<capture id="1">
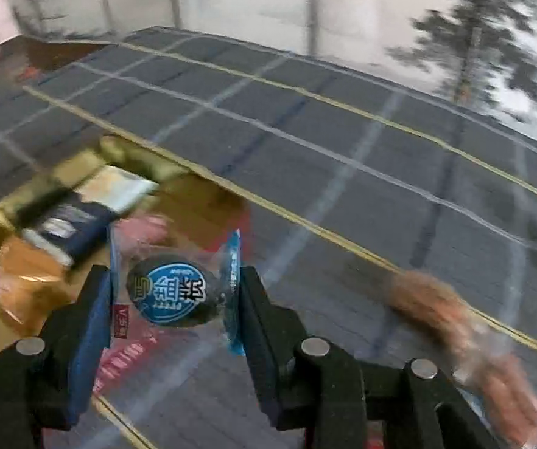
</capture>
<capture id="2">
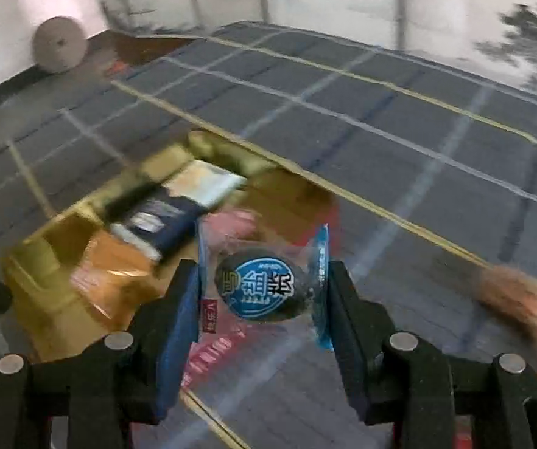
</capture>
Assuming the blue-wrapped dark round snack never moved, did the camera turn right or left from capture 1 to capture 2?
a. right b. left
b.
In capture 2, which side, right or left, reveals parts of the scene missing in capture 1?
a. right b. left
b.
